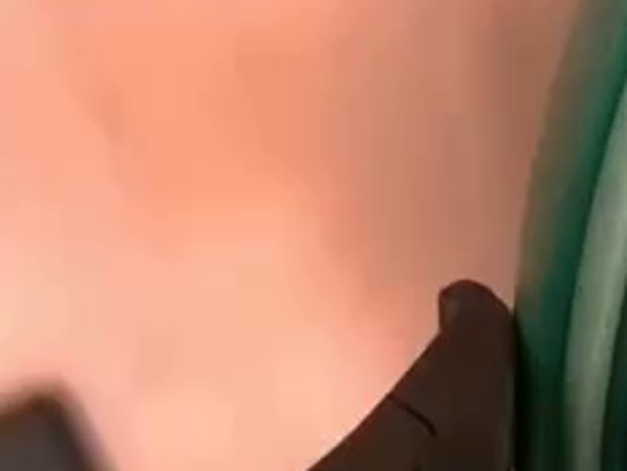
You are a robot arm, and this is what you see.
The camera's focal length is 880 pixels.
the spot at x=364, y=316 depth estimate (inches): 7
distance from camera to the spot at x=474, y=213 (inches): 6
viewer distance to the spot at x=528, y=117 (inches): 6
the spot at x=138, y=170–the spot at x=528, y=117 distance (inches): 3
